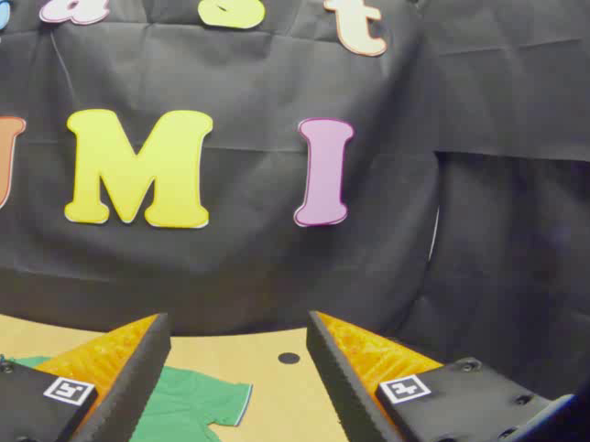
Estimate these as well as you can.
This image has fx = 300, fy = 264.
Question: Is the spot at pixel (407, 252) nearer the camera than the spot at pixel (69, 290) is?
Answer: no

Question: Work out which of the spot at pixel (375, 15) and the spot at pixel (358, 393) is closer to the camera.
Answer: the spot at pixel (358, 393)

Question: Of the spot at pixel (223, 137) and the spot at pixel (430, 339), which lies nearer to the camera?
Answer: the spot at pixel (223, 137)

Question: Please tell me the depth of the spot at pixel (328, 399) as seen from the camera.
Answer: 52.1 cm

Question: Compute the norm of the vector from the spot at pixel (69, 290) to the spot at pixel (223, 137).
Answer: 59.9 cm

